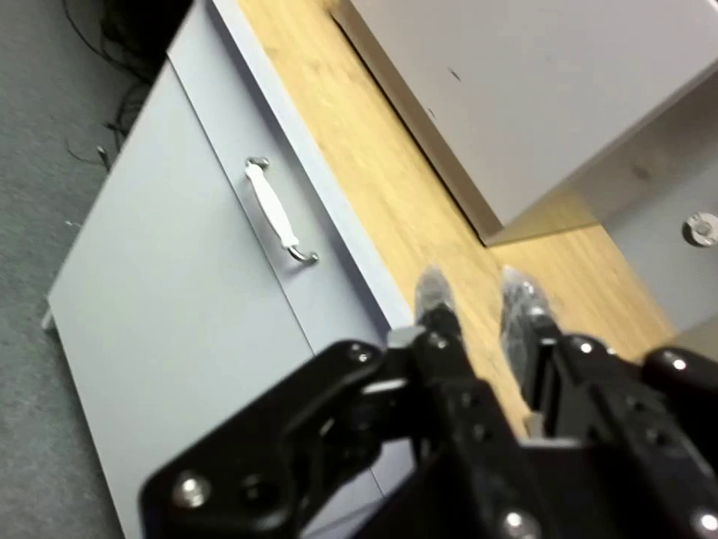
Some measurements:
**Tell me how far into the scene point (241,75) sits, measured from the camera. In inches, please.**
~23.4 inches

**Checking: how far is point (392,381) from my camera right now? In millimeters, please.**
~120 millimeters

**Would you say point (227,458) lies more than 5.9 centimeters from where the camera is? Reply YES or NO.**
YES

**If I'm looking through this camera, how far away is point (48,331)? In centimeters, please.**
~109.2 centimeters

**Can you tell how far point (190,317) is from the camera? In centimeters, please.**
~71.5 centimeters

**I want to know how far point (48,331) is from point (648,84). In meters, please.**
~1.100 meters

